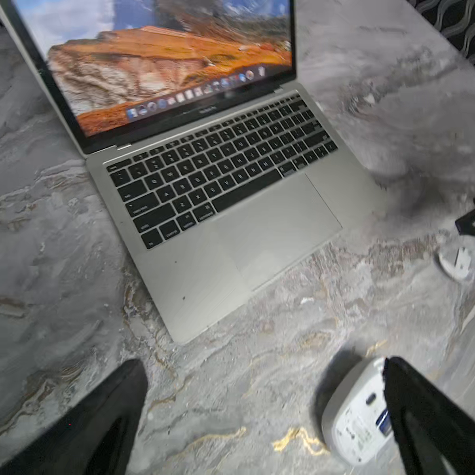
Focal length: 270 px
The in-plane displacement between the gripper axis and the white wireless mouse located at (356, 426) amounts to 8.0 cm right and 17.1 cm down.
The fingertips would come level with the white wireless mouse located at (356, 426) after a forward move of 7.4 cm.
